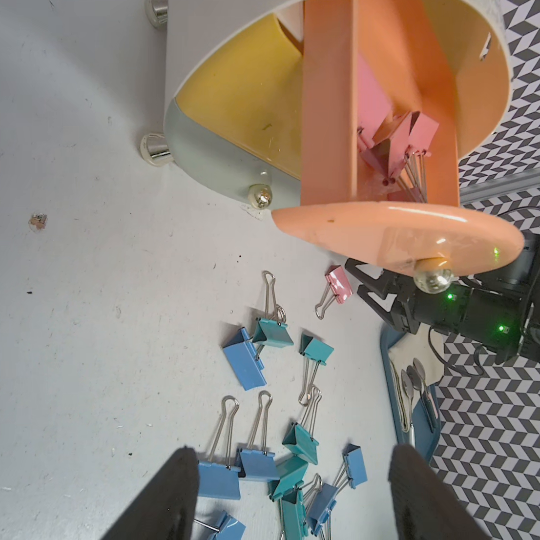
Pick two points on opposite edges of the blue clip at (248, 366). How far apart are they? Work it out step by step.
Actual size ≈ 5.6 cm
Opposite edges: (233, 338), (258, 386)
Apparent size = √((258 - 233)² + (386 - 338)²) = 54 px
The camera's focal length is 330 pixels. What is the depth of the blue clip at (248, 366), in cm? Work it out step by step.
Depth = focal length × actual size / apparent size = 330 × 5.6 / 54 = 34.2 cm
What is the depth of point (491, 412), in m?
0.75
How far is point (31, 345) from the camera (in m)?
0.21
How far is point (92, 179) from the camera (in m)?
0.25
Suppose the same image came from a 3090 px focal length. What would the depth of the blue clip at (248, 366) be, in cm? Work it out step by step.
Depth = focal length × actual size / apparent size = 3090 × 5.6 / 54 = 320.4 cm
